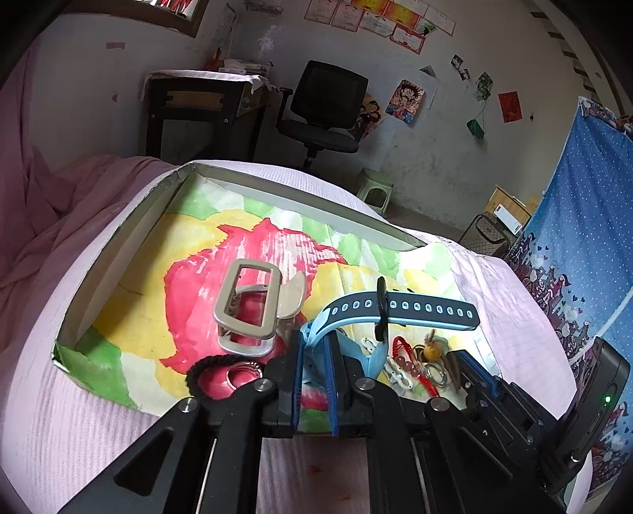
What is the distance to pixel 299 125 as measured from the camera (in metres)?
1.30

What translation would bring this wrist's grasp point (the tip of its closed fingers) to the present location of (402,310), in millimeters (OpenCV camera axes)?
(38, -20, -35)

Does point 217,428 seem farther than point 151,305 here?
No

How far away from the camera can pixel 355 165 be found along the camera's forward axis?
1938 millimetres

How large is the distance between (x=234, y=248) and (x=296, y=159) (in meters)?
1.90

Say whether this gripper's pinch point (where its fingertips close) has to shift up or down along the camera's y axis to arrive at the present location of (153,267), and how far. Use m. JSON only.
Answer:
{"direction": "up", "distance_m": 0.041}

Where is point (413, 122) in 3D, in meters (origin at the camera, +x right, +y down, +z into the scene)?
(0.864, -1.313, 1.656)

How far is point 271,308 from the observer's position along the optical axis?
13.7 cm

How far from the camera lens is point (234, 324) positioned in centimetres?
12.0

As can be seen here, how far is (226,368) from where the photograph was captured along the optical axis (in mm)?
121

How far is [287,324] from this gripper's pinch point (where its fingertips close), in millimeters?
33

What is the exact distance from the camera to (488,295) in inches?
16.97

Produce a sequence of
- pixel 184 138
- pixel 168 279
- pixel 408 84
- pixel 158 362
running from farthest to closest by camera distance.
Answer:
pixel 408 84
pixel 184 138
pixel 168 279
pixel 158 362

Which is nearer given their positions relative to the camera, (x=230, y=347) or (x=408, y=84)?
(x=230, y=347)

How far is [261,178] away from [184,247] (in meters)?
0.14

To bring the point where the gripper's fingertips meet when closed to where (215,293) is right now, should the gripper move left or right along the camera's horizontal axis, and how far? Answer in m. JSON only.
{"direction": "left", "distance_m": 0.070}

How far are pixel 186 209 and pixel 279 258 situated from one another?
109 mm

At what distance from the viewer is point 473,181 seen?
199.9 centimetres

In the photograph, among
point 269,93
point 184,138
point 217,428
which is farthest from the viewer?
point 269,93

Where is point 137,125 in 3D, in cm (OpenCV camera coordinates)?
(-63.5, -54.6, 58.5)

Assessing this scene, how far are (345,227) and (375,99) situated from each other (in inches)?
74.19

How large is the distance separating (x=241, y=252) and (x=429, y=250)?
0.868 ft

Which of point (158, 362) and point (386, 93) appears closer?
point (158, 362)

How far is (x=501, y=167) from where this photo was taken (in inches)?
72.49

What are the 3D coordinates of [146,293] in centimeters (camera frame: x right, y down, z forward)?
(-11.4, 1.2, 14.0)

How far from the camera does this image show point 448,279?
29.4cm

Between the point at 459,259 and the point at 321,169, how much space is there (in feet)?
5.62
